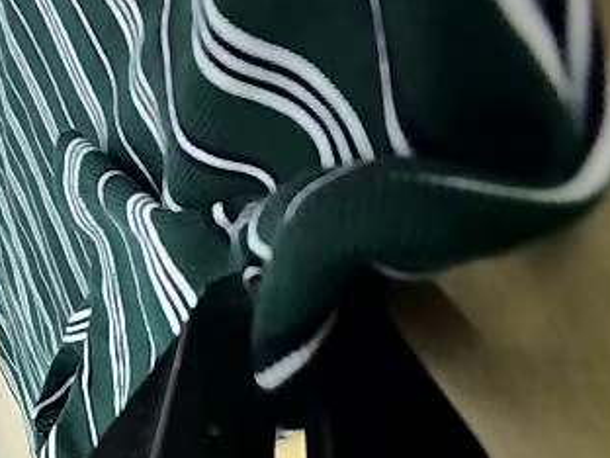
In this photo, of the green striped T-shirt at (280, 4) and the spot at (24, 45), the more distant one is the spot at (24, 45).
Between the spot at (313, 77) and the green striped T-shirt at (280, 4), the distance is 0.9 centimeters.
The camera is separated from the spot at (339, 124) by 7.4 centimeters.
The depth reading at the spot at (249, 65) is 7.8 centimeters.
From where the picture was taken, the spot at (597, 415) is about 7.1 centimeters away.
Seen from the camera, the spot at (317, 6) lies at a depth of 6.8 centimeters.
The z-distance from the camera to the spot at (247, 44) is 7.6 centimeters.
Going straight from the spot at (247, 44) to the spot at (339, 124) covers 1.6 centimeters.
